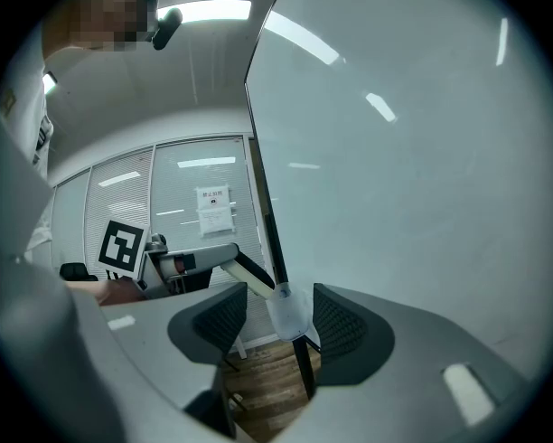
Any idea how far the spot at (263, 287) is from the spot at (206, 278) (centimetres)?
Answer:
about 8.9 centimetres
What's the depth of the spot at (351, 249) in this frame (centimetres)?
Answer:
about 14.3 centimetres
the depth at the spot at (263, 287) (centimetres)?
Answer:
about 20.4 centimetres
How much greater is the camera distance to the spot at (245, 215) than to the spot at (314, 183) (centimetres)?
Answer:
about 114.6 centimetres
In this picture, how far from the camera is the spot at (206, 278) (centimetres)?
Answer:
about 18.5 centimetres
